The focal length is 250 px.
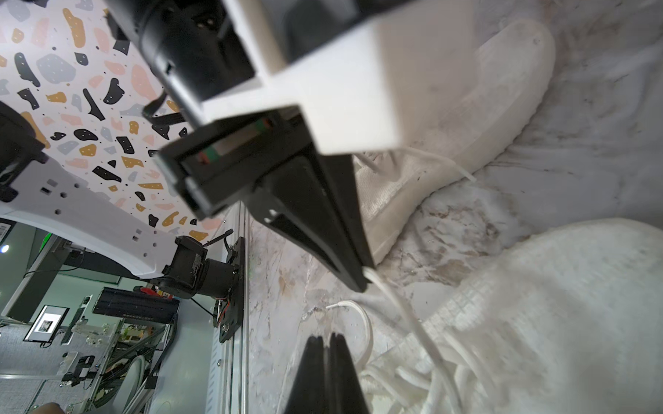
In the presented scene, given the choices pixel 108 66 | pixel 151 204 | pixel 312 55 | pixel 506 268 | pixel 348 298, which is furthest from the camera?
pixel 151 204

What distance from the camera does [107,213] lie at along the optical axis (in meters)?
0.32

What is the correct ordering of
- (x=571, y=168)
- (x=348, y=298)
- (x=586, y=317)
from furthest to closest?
(x=348, y=298)
(x=571, y=168)
(x=586, y=317)

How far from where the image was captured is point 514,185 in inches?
6.88

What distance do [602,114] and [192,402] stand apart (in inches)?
25.26

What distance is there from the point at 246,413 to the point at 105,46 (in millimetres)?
679

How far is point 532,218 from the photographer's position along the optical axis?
0.525 feet

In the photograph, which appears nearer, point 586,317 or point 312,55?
point 312,55

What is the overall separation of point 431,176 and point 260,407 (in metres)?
0.32

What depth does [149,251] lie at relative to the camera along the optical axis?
0.37 meters

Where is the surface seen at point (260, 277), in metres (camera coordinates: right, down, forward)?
(-0.124, 0.115, 0.426)

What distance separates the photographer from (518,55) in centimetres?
17.4

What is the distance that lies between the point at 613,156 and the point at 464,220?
8.5 centimetres

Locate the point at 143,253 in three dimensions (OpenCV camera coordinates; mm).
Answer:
(-279, 65, 360)

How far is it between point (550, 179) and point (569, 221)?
28 millimetres

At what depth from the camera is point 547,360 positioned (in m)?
0.11

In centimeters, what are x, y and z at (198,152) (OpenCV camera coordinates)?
(-4.6, -1.8, 8.5)

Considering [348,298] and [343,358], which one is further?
[348,298]

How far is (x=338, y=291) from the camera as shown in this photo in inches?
10.57

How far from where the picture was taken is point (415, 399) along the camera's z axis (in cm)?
12.2

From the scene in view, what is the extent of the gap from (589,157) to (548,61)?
67 millimetres

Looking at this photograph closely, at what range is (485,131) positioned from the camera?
7.06 inches

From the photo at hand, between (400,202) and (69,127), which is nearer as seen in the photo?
(400,202)
